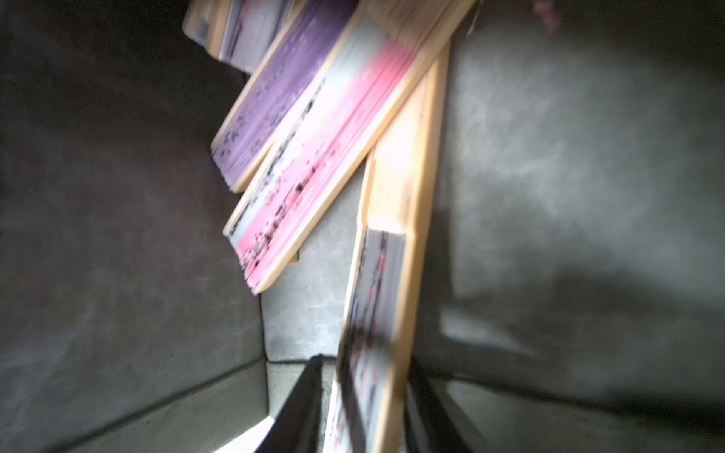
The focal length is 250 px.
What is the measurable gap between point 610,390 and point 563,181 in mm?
50

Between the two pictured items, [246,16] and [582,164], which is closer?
[582,164]

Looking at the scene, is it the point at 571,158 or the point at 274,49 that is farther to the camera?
the point at 274,49

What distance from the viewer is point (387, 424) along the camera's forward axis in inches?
3.02

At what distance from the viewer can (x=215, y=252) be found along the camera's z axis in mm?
127

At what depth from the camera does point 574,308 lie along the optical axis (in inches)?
2.60

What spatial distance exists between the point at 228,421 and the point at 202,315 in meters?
0.051

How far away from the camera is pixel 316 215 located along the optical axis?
0.100 m

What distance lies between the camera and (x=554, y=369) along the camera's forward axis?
69 millimetres

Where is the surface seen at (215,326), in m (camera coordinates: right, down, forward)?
(-0.070, 0.046, 0.122)

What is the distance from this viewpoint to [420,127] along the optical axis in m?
0.081

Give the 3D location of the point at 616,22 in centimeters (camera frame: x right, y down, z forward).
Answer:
(6.3, -4.6, 6.2)

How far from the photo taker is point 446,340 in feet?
0.284

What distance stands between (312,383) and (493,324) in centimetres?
5.8

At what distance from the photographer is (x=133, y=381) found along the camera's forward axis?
93 mm

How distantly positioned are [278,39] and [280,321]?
5.04 inches
